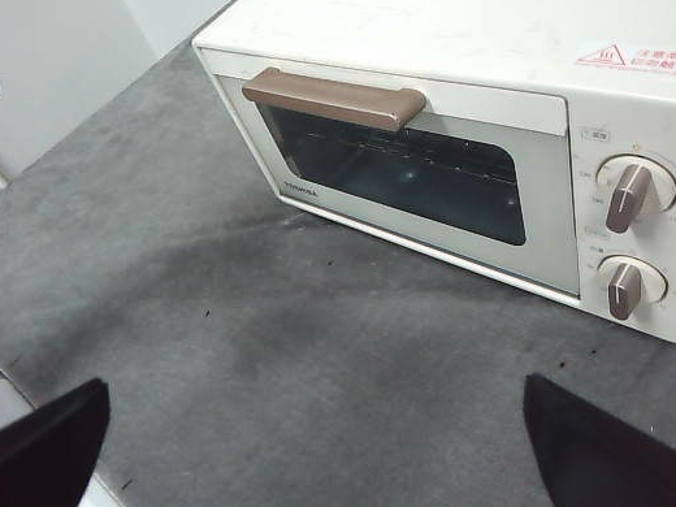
Prompt: If the handle at (373, 107) were slid to the dark grey table cloth at (315, 378), which way would it move in the image, down or up?
Response: Down.

Prompt: Which horizontal side of the handle at (373, 107) does the robot's hand occupy in the photo?
Response: Left.

